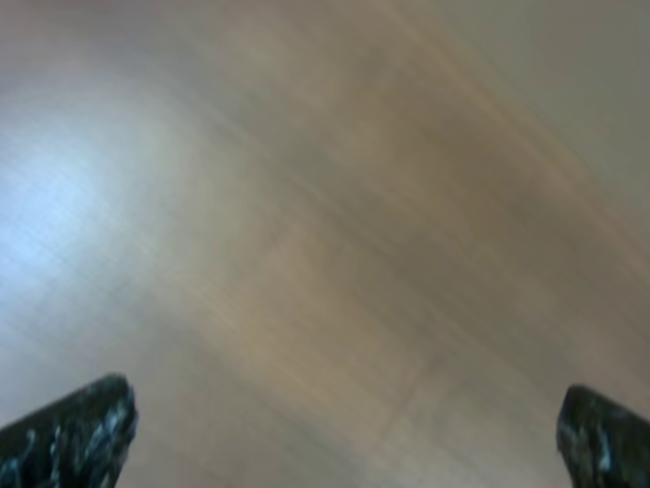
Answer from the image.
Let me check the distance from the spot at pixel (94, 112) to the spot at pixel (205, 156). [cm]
8 cm
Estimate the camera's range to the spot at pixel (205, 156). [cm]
34 cm
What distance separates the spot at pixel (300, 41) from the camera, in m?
0.40 m
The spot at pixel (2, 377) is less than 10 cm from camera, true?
no
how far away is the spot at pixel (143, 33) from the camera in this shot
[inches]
14 in
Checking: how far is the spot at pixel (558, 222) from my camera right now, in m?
0.45 m
